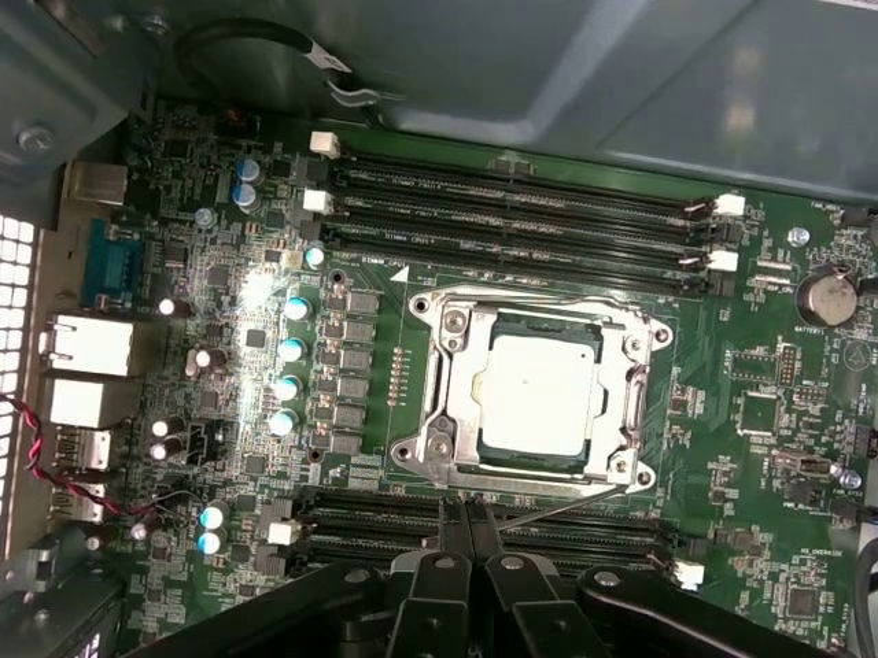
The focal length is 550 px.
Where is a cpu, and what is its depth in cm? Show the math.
Position in the image: (538, 395)
Endpoints: (527, 453), (538, 337)
Size in pixels = √((538 - 527)² + (453 - 337)²) = 117 px
Real size ≈ 4.4 cm
Distance from the camera = focal length × real size / size in pixels = 550 × 4.4 / 117 = 20.7 cm
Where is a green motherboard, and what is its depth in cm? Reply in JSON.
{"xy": [770, 399], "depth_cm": 21.9}
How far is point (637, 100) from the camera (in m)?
0.161
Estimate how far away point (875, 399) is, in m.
0.224
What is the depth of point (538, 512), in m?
0.211
